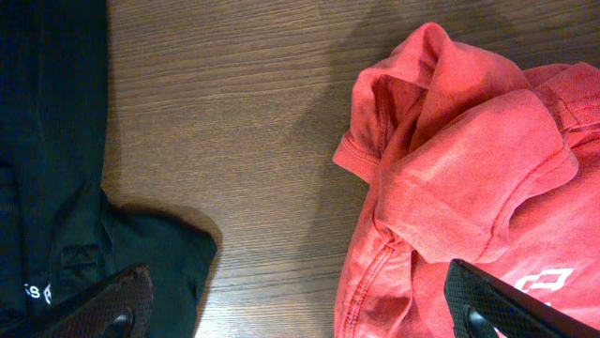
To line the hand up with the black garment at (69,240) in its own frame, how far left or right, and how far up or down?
left 0.197 m, down 0.096 m
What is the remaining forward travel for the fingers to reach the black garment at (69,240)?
0.133 m
